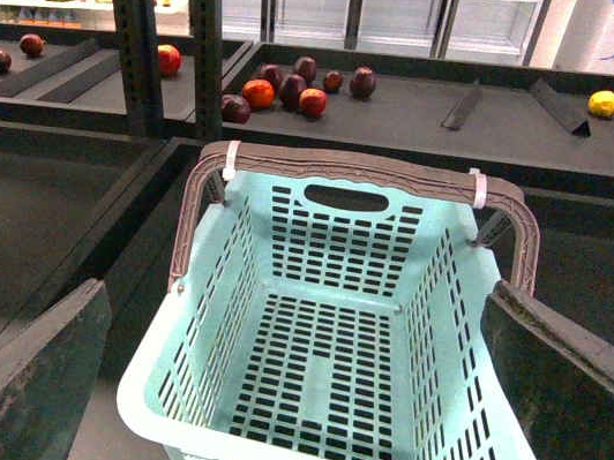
From the fingertips, how far forward (along the gripper axis) is the basket at pixel <459, 296>, in cm? Roughly is fine.
Answer:
25
Horizontally speaking, is the basket at pixel <459, 296> right of the tool tip?
Answer:
Yes.
For the hand to aim right at the basket at pixel <459, 296>, up or down according to its camera?
Answer:
down
